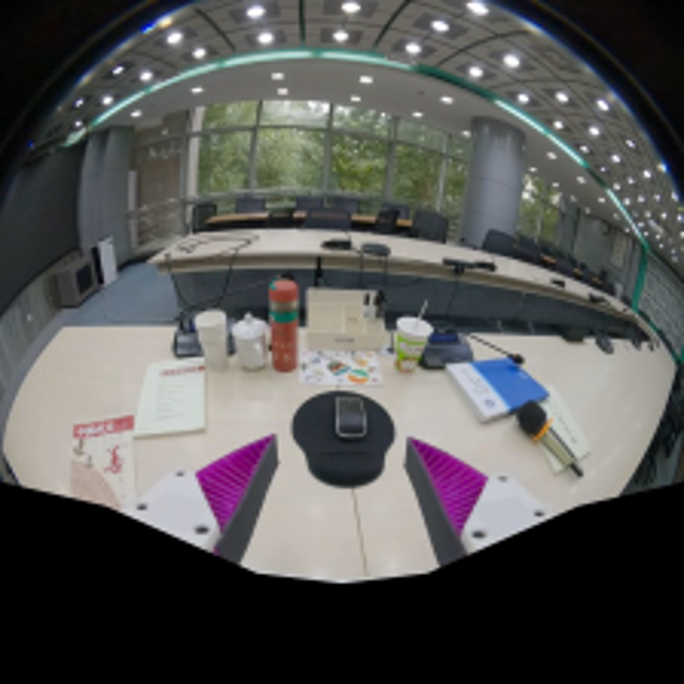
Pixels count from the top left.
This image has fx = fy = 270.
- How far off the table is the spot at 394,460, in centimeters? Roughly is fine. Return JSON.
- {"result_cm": 0}
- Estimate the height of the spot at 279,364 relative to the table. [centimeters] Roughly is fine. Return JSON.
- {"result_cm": 2}
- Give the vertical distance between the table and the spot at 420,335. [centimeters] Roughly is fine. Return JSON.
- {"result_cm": 13}
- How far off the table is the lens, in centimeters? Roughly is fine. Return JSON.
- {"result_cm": 44}
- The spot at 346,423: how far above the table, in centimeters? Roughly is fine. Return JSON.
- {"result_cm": 2}
